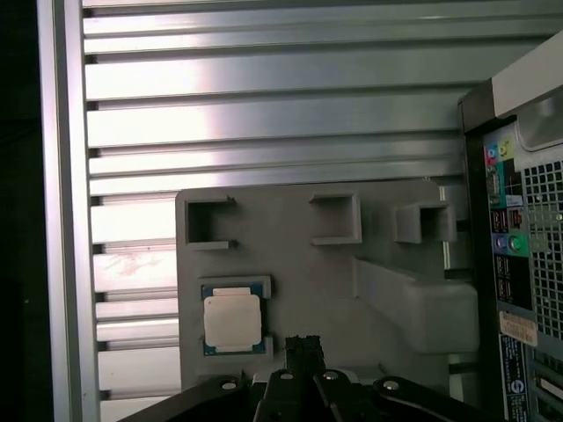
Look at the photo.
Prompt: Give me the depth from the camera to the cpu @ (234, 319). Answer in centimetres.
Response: 26.5

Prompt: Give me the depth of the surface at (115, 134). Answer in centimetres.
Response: 28.9

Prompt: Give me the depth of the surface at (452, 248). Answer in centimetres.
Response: 29.3

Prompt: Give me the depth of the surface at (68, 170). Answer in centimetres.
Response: 28.8

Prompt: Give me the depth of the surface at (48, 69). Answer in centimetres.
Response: 28.9

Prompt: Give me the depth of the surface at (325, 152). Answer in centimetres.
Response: 29.4

